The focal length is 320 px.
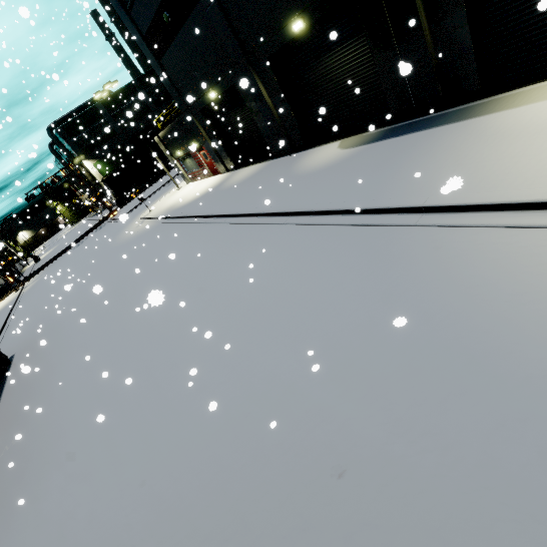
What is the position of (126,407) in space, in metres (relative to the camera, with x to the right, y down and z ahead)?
(-3.78, 3.44, 7.90)

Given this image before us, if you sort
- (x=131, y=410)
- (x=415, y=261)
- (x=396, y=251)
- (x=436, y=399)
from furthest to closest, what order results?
(x=131, y=410)
(x=396, y=251)
(x=415, y=261)
(x=436, y=399)

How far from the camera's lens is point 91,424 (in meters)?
8.11

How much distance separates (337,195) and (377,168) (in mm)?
1474

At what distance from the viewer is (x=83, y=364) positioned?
452 inches

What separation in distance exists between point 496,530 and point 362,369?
2440 millimetres

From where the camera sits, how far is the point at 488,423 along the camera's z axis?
387 centimetres

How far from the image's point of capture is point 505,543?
304 centimetres

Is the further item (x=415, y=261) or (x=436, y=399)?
(x=415, y=261)

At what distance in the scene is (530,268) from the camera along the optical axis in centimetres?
520

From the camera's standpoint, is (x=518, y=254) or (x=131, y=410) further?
(x=131, y=410)

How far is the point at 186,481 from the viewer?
528 cm

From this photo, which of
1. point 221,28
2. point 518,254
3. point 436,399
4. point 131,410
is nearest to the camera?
point 436,399

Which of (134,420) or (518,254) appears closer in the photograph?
(518,254)

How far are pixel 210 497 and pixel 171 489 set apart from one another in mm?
926

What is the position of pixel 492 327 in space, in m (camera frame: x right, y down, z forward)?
(3.12, 0.78, 4.77)

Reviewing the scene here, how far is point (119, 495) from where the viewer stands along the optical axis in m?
5.78

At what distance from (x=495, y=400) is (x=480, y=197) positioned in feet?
13.9

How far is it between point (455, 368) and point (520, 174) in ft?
14.7

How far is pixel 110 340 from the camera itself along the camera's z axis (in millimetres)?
11895

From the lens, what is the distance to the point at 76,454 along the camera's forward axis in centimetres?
745

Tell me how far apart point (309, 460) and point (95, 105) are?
2634 inches

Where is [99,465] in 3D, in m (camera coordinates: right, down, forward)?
(-3.85, 4.25, 6.71)
